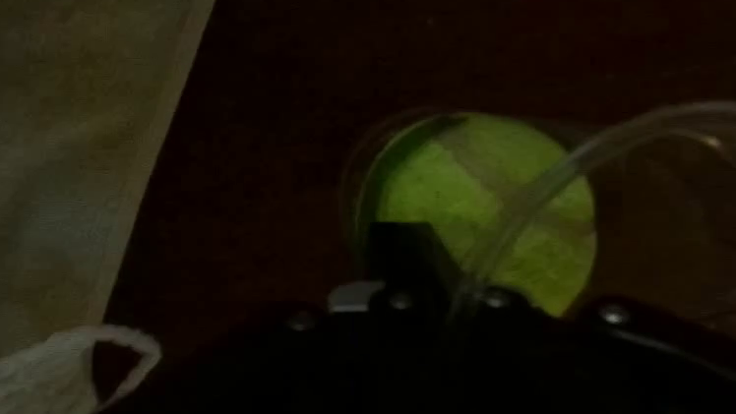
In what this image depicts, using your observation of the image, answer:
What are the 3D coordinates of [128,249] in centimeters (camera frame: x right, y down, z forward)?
(-7.6, 1.4, 22.3)

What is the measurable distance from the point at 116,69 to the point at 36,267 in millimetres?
63

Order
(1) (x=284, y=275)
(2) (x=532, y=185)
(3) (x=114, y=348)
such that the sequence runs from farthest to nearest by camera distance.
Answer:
(1) (x=284, y=275)
(3) (x=114, y=348)
(2) (x=532, y=185)

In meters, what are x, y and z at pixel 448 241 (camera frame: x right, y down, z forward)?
(0.019, 0.008, 0.176)

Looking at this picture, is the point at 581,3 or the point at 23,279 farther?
the point at 581,3

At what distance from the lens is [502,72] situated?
0.242m

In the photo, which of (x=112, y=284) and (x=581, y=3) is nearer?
(x=112, y=284)

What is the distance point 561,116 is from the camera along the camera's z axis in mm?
256

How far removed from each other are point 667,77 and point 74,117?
0.199 metres

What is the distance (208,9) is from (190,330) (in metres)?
0.109

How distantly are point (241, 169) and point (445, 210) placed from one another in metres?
0.077

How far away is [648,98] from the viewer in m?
0.264

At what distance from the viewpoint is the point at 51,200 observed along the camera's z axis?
0.199m

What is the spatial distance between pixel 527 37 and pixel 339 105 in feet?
0.215

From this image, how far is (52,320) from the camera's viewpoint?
0.685ft

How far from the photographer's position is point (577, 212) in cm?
18.2

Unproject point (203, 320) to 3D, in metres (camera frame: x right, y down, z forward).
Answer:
(-0.056, 0.038, 0.242)

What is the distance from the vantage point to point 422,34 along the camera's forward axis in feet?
0.745

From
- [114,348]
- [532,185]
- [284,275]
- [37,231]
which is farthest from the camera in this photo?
[284,275]

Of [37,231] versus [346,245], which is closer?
[37,231]

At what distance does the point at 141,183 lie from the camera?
207mm

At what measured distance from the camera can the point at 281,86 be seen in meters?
0.219

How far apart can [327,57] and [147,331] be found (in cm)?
10.8
